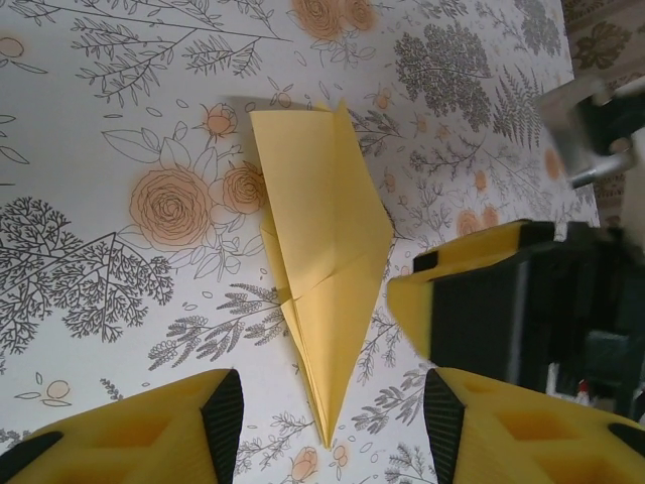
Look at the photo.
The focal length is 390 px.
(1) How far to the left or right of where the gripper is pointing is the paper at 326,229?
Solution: left by 0.2 cm
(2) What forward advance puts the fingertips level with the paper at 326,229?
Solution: 15.0 cm
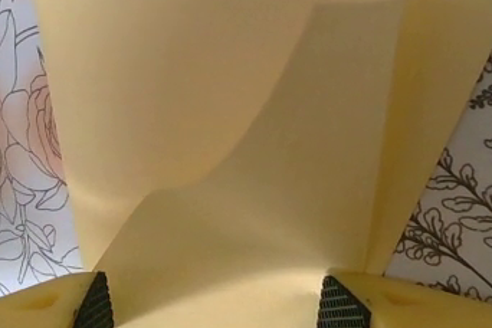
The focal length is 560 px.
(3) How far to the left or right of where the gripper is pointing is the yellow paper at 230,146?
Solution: right by 0.1 cm
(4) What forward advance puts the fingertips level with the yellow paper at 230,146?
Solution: 0.9 cm
